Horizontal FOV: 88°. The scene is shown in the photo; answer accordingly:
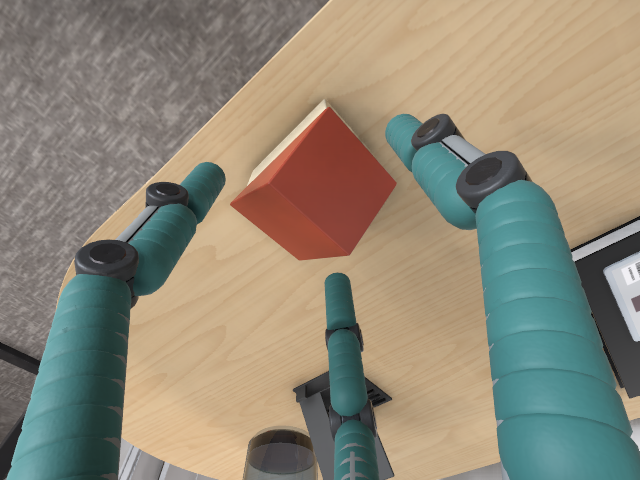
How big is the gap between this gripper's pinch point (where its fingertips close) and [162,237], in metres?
0.079

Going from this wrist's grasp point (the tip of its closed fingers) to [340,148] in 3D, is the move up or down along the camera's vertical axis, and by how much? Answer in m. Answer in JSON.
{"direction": "up", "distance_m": 0.032}

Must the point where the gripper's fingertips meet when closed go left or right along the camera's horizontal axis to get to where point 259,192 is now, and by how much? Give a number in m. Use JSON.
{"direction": "left", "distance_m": 0.028}

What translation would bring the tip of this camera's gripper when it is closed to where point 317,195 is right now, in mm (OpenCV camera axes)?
(1, -8, -3)

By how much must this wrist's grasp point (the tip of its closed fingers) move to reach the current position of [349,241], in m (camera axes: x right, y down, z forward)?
(0.017, 0.015, 0.008)

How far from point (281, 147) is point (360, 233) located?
7.8 cm

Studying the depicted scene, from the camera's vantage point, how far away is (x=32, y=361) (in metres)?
1.488

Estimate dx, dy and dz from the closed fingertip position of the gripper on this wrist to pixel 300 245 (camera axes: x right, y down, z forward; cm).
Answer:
(-1.0, 1.8, 2.7)

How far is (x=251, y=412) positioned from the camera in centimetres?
40.9

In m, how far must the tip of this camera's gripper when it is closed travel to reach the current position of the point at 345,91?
0.090

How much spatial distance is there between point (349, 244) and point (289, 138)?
0.269 feet

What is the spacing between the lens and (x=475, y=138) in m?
0.224

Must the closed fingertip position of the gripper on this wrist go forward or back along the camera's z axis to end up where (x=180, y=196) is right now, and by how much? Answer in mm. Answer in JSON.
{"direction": "back", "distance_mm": 42}

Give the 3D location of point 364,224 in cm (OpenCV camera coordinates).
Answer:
(2.4, -0.8, 17.8)

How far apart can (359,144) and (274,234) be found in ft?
0.235

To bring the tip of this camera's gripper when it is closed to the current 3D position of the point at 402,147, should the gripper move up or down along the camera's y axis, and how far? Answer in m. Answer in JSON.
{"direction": "up", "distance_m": 0.021}

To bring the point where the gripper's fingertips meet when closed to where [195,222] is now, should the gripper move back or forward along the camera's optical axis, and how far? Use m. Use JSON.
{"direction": "back", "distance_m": 0.042}

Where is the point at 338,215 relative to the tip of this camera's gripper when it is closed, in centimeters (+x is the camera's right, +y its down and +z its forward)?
(1.1, 0.2, 0.4)

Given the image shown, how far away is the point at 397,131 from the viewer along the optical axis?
0.137 m

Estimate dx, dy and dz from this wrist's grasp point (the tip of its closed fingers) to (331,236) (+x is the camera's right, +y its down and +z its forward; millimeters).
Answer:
(8, 12, 2)
